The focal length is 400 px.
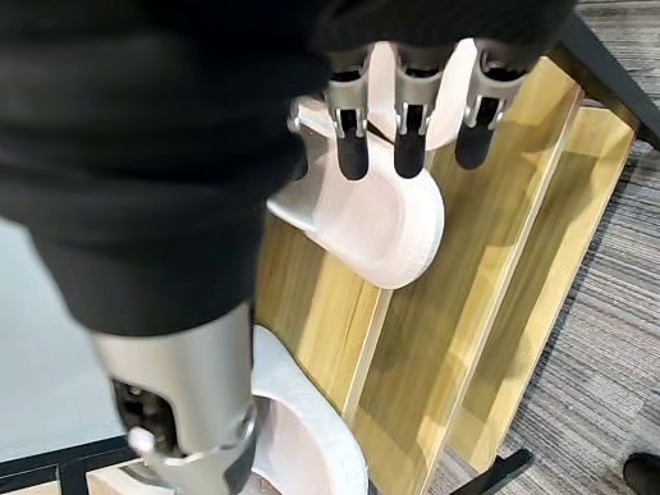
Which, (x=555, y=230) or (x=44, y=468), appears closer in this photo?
(x=44, y=468)

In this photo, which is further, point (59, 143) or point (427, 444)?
point (427, 444)

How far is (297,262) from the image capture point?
38.8cm

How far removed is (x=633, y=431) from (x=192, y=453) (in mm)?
677

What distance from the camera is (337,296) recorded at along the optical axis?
1.121 feet

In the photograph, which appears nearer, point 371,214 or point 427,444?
point 371,214

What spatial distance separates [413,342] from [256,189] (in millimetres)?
451

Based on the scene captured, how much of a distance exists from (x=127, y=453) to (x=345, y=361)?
1.066 feet

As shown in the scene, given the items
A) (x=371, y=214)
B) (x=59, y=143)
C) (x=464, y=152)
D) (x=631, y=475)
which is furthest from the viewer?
(x=631, y=475)

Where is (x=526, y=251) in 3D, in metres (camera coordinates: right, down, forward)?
(0.272, 0.005, 0.555)

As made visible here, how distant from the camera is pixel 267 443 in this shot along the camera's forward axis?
36.1 centimetres

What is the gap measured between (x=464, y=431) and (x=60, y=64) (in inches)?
27.52

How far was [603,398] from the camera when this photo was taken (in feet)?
1.85

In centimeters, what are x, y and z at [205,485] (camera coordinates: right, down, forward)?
(-2.2, 4.1, 7.0)

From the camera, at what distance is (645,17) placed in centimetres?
54.1

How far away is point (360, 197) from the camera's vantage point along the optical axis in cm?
28.7

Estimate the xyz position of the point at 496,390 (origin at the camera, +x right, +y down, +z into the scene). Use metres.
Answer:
(0.247, 0.212, 0.590)

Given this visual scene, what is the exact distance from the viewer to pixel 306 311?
37.2 cm

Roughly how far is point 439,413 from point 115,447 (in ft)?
1.25

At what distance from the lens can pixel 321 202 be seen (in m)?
0.32

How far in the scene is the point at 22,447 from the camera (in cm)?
43.3

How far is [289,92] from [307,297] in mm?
329

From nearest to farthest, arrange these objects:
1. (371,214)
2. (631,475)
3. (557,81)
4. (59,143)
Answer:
(59,143) < (371,214) < (557,81) < (631,475)
